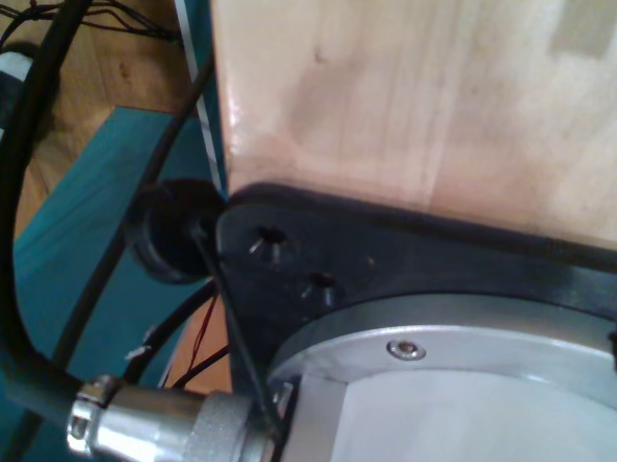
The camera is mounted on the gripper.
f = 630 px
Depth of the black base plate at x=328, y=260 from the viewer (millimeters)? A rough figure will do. 137 millimeters
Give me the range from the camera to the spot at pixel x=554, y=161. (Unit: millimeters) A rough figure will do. 112 millimeters
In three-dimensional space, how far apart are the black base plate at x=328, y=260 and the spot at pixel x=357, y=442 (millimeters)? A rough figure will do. 43 millimeters
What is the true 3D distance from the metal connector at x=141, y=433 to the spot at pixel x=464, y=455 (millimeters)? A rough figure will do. 74 millimeters
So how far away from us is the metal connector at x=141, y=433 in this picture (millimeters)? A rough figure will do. 150 millimeters
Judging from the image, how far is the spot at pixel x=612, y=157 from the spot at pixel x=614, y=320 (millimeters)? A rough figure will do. 36 millimeters
